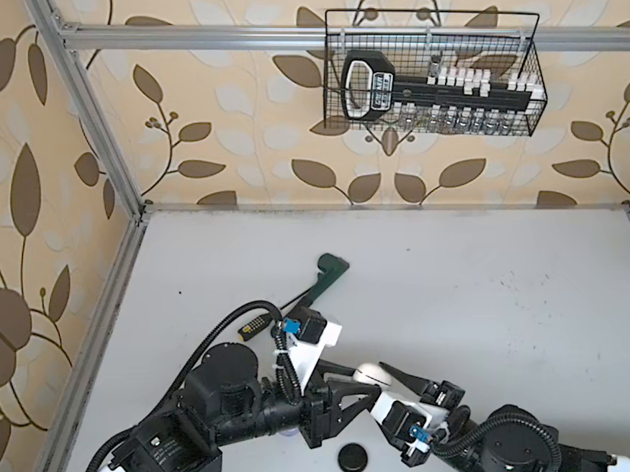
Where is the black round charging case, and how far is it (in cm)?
(358, 463), 85.2 cm
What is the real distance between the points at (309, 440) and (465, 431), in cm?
17.4
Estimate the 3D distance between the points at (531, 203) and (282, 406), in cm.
88.3
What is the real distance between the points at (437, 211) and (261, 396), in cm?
75.5
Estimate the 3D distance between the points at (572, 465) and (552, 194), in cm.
80.8
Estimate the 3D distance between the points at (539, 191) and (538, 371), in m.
0.456
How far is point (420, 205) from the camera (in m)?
1.264
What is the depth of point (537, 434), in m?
0.448
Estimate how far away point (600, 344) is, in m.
0.995
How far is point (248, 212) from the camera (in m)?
1.230
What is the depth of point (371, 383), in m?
0.635
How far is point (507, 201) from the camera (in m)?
1.243
